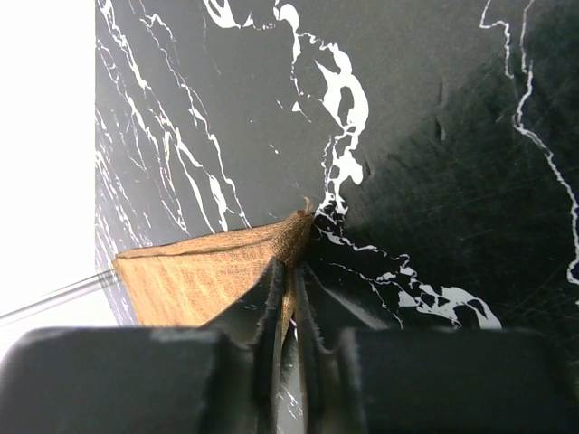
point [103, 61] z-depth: 0.28 meters
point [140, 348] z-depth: 0.03 meters
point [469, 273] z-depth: 0.09 meters
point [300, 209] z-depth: 0.14 meters
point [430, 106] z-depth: 0.09 meters
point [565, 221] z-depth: 0.07 meters
